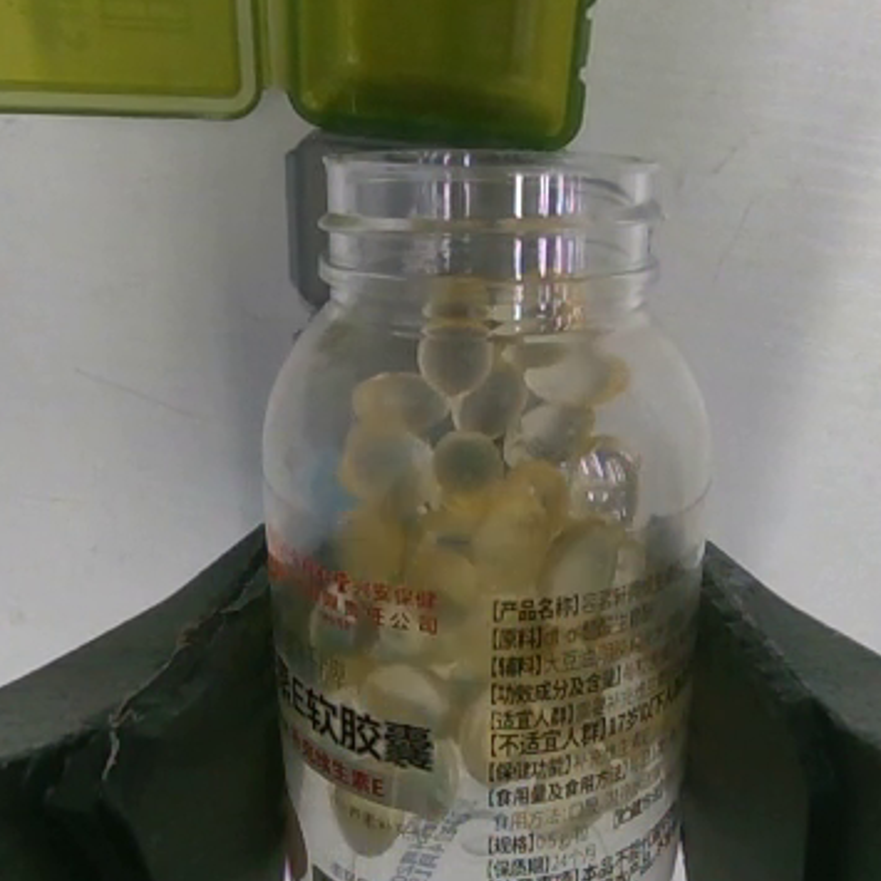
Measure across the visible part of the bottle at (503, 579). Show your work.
Actual size ~ 4.7 cm
Edge pixels: (271, 579), (698, 579)
Size in pixels = 698 - 271 = 427 px
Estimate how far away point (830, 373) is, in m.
0.170
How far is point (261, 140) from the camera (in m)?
0.156
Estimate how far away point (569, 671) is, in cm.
9.6
